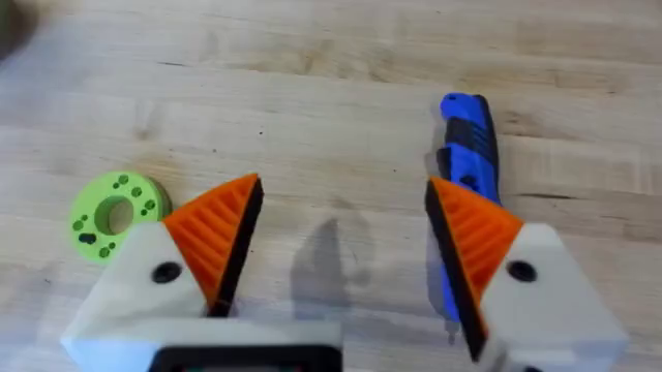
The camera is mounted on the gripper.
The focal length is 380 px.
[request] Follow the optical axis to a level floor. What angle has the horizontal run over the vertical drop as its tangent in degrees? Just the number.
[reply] 15
